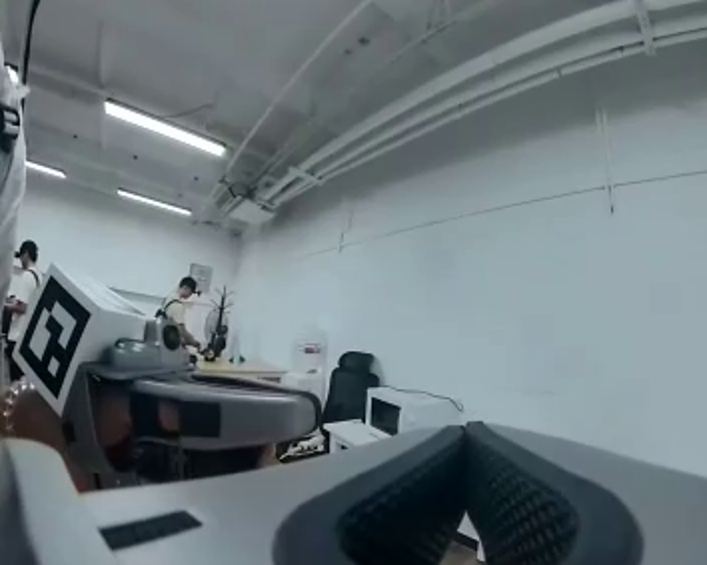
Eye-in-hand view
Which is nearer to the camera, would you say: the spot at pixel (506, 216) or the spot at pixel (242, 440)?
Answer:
the spot at pixel (242, 440)
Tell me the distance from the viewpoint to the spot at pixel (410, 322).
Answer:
213 cm
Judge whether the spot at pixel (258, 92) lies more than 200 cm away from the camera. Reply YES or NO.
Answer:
YES
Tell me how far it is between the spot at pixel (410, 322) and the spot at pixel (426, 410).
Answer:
84 cm
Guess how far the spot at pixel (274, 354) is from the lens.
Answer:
412 cm
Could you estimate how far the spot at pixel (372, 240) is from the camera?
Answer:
270 cm
